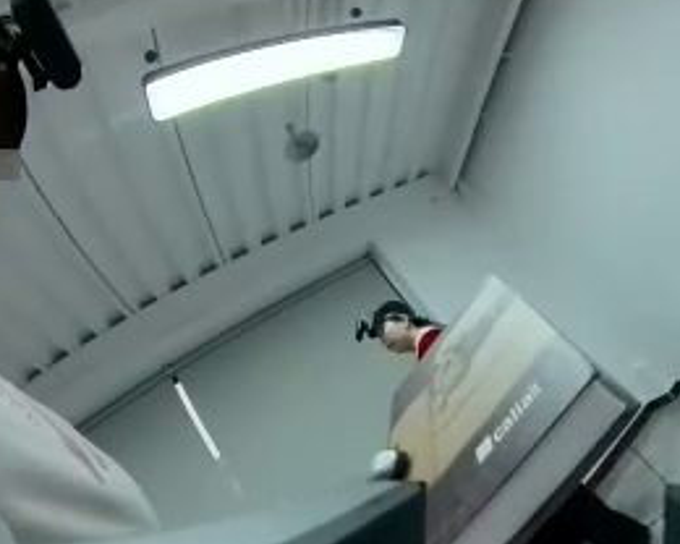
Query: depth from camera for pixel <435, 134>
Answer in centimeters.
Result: about 262.4cm
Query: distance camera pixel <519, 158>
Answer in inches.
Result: about 88.0in
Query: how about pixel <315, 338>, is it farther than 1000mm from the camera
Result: yes
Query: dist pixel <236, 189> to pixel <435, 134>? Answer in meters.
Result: about 1.315m
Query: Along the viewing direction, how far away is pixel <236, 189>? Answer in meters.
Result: about 2.204m
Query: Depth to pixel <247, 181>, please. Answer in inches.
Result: about 86.6in
